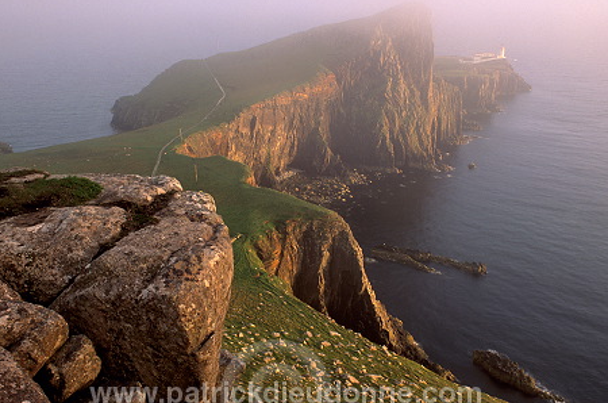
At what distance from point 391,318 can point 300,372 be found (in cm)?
2814

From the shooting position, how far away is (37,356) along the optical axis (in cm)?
955

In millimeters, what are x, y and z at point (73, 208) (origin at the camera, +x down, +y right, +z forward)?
(234, -7219, 13408)

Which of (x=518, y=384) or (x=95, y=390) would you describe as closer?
(x=95, y=390)

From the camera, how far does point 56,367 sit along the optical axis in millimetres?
9826

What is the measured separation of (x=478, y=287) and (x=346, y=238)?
91.6 ft

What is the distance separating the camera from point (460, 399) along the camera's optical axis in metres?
26.6

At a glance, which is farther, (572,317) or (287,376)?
(572,317)

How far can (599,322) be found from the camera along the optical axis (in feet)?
180

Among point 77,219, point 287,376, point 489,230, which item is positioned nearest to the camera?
point 77,219

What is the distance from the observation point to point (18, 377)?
892 centimetres

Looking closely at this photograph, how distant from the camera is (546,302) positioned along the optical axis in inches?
2316

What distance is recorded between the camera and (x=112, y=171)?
58367mm

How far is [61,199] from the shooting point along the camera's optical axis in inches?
580

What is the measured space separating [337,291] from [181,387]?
33.7m

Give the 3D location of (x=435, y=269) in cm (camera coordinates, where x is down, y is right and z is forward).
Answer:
(1008, 1940, 6527)

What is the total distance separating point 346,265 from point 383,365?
17.5 m

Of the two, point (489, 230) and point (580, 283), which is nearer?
point (580, 283)

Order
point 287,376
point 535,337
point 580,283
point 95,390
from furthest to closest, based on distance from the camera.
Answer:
point 580,283 > point 535,337 > point 287,376 > point 95,390

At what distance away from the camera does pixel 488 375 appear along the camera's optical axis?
150ft

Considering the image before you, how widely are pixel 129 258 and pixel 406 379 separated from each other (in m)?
20.0

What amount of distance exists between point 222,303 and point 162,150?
58238 mm

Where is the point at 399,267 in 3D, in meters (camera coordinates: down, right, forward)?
(9.74, 14.09, 65.45)
